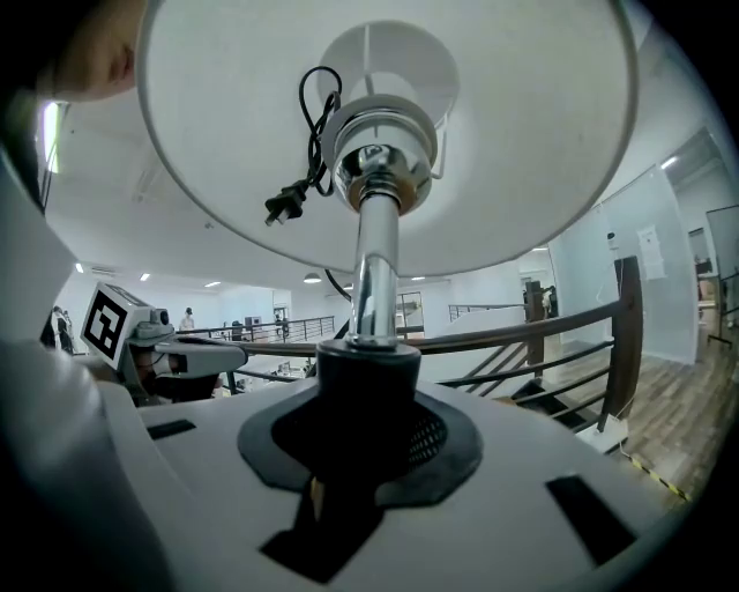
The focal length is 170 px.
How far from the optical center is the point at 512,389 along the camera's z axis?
197.1cm

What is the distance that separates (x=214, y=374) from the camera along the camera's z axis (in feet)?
0.446

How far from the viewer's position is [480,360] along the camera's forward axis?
2.113m

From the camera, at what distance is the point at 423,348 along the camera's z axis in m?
0.775
